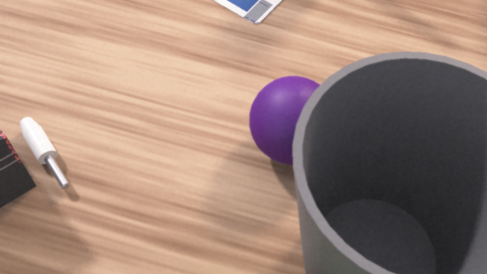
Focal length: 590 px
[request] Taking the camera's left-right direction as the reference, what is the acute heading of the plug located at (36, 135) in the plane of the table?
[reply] 56°
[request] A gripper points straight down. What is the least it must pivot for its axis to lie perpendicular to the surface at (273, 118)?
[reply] 43°
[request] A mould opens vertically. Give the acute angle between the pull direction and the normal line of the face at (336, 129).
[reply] 81°
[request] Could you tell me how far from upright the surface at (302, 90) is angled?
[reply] 79°
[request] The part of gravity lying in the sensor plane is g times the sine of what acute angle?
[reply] 32°
